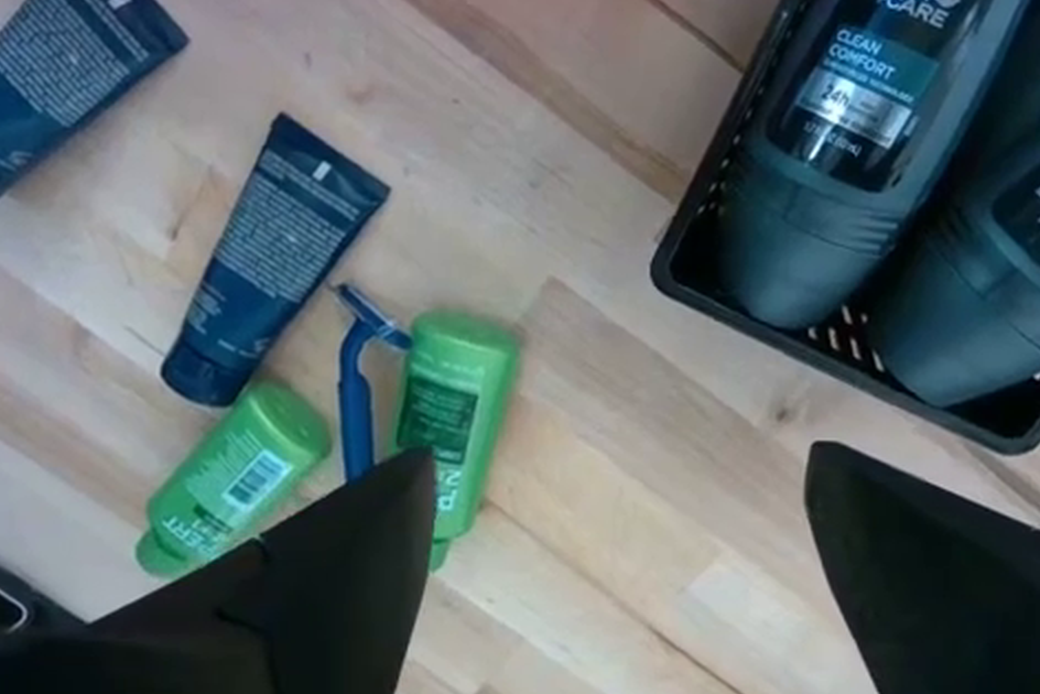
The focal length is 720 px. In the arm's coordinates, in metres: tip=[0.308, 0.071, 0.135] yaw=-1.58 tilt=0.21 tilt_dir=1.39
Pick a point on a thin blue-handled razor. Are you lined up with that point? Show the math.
Thin blue-handled razor: pixel (355, 388)
Going straight down, the gripper lands at: (689, 284)
Offset right in the image ≈ -0.112 m
Offset up in the image ≈ -0.036 m
Image right, in the arm's axes = (cos(yaw), sin(yaw)) = (cos(-1.58), sin(-1.58)) = (-0.009, -1.000)
Image up, in the arm's axes = (-sin(yaw), cos(yaw)) = (1.000, -0.009)
Move = offset right × image right + offset up × image up = -0.112 × (-0.009, -1.000) + (-0.036) × (1.000, -0.009) = (-0.035, 0.112) m
Goal = tip + move = (0.308, 0.071) + (-0.035, 0.112) = (0.273, 0.183) m
Distance to move = √((-0.035)² + 0.112²) = 0.117 m
Lined up (within 0.02 m)? 0.117 ≥ 0.02, so no
